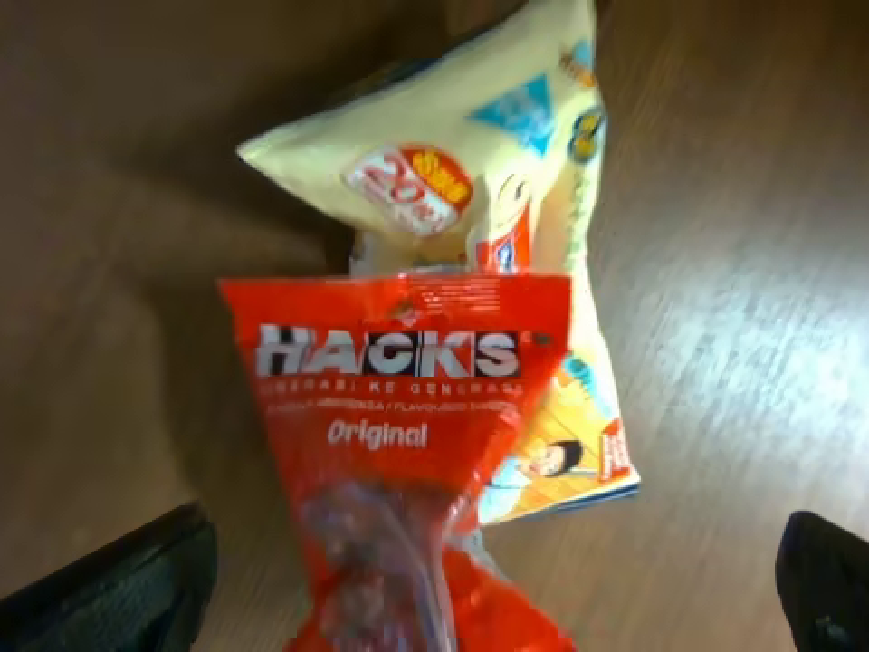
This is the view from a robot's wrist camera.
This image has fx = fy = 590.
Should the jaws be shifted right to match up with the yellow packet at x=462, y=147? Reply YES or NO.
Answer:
NO.
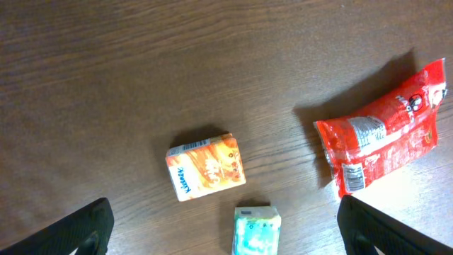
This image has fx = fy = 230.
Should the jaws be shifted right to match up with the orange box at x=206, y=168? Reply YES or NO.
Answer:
NO.
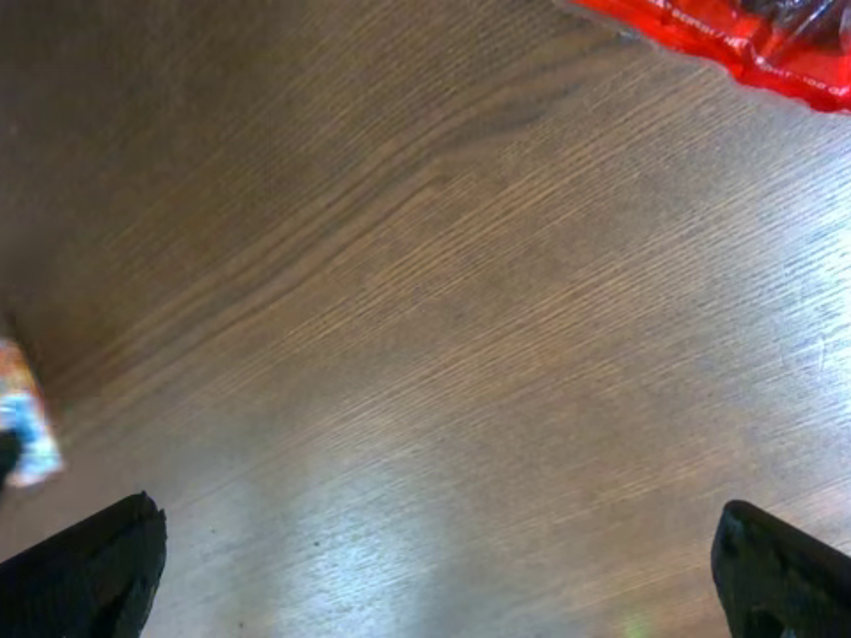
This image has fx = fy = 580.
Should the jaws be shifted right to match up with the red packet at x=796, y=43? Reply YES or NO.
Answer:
YES.
